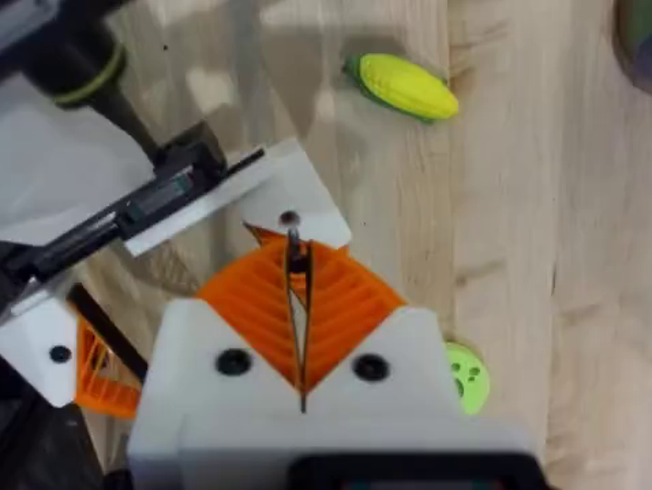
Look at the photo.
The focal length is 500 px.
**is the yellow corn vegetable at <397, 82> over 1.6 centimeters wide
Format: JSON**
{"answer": true}

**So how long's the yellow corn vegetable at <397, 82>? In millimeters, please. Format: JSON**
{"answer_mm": 90}

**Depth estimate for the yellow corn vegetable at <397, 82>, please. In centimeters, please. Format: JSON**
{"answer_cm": 35}

